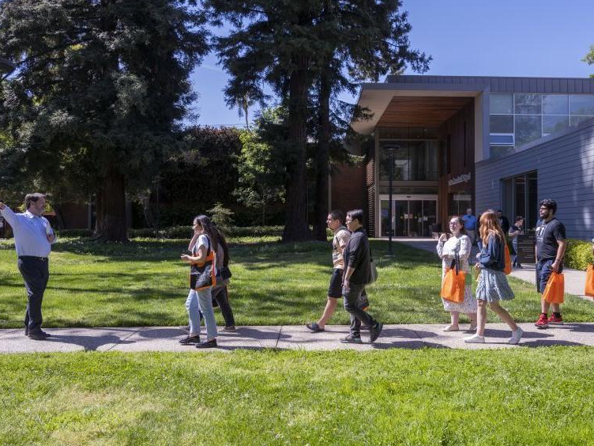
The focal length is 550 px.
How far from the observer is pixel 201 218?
21.8 feet

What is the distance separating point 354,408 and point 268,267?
11488 millimetres

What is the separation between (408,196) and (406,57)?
36.3 ft

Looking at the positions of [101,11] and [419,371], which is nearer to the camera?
[419,371]

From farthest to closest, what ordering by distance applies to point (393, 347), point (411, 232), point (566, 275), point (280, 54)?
point (411, 232), point (280, 54), point (566, 275), point (393, 347)

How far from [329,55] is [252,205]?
55.1 ft

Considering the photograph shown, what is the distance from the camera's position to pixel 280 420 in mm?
3931

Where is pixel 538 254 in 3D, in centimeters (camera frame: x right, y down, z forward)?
(342, 44, 756)

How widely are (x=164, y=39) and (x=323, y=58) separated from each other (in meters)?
7.01

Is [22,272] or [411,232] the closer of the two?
[22,272]

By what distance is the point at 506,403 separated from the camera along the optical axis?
4.12 m

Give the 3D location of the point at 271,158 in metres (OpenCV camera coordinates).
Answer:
(-1.01, -2.58, 22.11)

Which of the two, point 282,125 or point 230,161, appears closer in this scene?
point 282,125

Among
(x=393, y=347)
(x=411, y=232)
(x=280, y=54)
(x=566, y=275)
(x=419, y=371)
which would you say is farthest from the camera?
(x=411, y=232)

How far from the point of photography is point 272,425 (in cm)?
386

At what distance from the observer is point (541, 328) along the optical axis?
23.7 feet

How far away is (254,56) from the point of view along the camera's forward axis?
69.5 feet

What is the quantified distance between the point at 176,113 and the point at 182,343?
1912 cm

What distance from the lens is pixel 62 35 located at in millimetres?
23925

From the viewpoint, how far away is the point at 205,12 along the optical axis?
23047 mm

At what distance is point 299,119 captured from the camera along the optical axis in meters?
22.7

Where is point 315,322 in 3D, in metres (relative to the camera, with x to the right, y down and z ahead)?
(0.27, 1.40, 7.73)

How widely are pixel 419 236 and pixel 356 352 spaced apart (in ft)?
95.3
